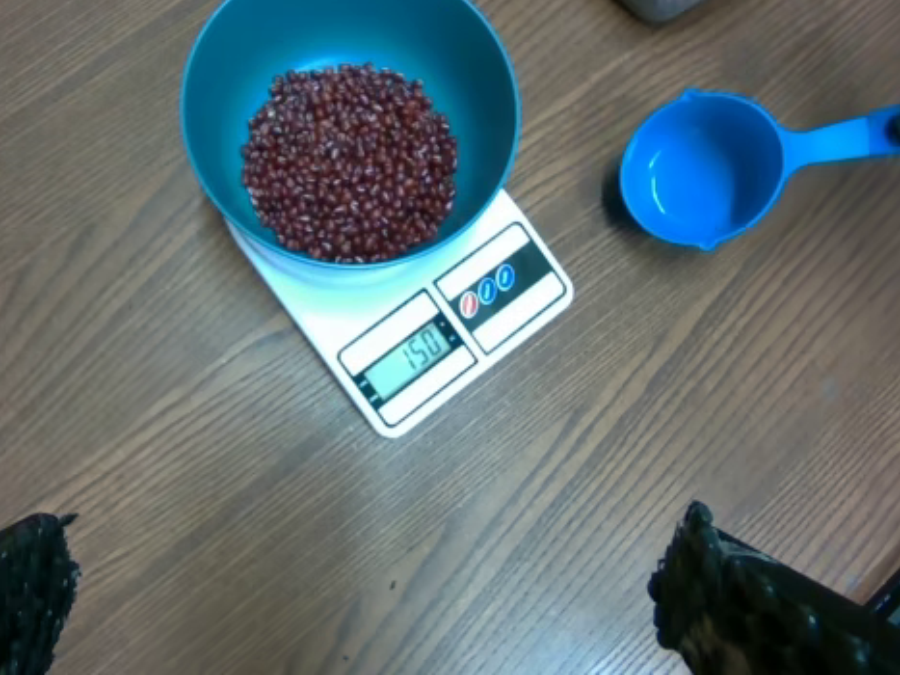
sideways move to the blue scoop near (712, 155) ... Right: 0.21m.
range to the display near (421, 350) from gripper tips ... 0.28m.
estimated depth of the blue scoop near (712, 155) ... 0.39m.
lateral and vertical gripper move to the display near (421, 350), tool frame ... Right: 0.03m, then down: 0.10m.
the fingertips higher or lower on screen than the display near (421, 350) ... Lower.
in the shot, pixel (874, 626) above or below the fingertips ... Below.
